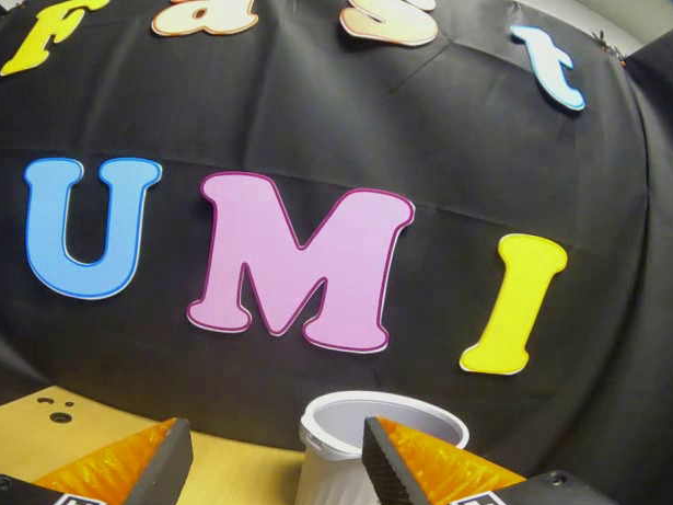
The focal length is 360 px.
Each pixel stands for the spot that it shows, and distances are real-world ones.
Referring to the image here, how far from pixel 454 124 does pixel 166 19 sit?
2.074ft

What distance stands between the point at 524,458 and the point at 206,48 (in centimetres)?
128.2

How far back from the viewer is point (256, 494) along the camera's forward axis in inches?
17.48

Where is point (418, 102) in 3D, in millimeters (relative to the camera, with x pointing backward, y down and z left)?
(-577, -308, -159)

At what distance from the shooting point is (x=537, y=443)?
2.152ft

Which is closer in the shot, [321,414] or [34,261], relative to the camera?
[321,414]

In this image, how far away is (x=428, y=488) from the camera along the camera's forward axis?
0.084 metres

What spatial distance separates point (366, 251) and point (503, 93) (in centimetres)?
46.8

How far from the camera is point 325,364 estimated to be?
605mm

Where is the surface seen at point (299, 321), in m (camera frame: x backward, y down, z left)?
(-0.593, 0.135, 0.063)

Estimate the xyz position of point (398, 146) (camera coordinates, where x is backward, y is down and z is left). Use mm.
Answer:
(-581, -209, -113)

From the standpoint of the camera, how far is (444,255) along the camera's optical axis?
0.601 metres

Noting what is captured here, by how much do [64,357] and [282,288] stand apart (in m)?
0.546

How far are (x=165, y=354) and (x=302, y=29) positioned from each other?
76.8 cm

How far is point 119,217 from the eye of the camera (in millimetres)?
549

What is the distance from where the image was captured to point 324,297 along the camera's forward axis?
59.1 cm

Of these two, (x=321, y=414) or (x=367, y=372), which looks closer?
(x=321, y=414)

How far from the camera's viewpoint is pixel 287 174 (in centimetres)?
57.0

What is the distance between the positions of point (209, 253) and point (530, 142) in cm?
66.1

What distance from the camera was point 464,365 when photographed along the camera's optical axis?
2.038 ft

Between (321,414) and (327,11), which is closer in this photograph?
(321,414)
